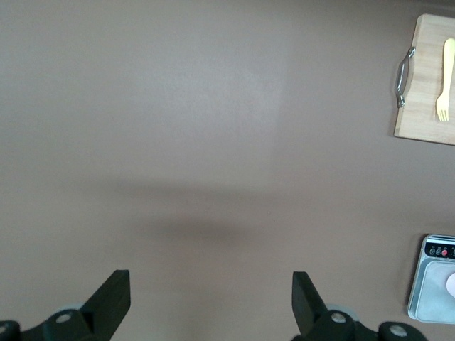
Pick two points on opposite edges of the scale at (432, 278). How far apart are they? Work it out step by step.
True span ≈ 19.9 cm
Edge pixels: (431, 234), (431, 322)
Apparent span = 322 - 234 = 88 px
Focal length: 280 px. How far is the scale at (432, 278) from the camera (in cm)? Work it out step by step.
Distance from the camera = focal length · true span / apparent span = 280 · 19.9 / 88 = 63.3 cm
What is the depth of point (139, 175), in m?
0.543
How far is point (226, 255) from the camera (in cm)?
58.4
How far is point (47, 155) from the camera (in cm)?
52.3
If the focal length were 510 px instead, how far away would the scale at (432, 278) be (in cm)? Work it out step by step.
Distance from the camera = focal length · true span / apparent span = 510 · 19.9 / 88 = 115.3 cm
